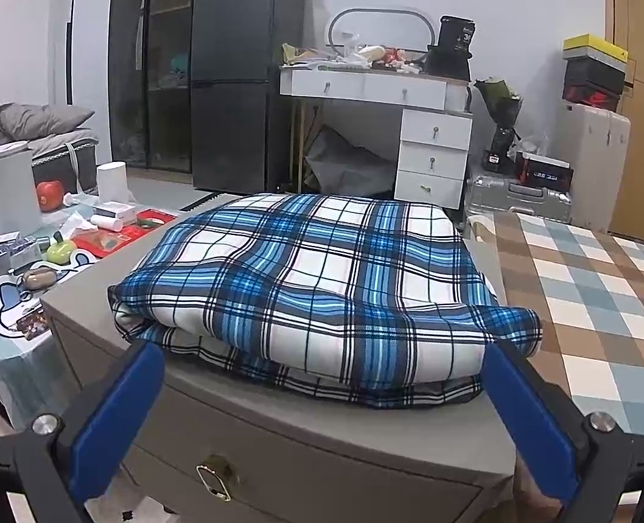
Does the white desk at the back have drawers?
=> Yes, it does.
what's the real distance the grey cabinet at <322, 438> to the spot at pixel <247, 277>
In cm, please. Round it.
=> 8 cm
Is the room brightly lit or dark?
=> Brightly lit.
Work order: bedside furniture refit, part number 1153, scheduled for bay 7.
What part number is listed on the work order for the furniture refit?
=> The part number listed is 1153.
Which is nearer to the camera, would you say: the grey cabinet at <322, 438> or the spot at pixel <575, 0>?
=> The grey cabinet at <322, 438>.
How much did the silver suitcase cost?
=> Can't tell from the photo.
